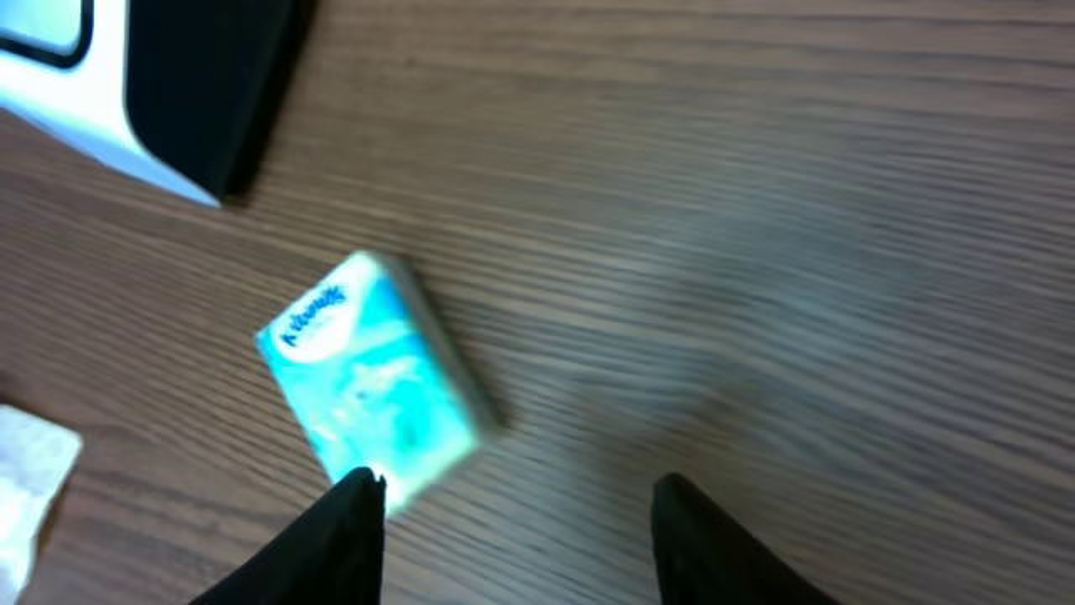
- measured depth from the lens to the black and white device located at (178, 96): 18.2 centimetres.
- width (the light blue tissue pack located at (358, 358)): 5.2 centimetres.
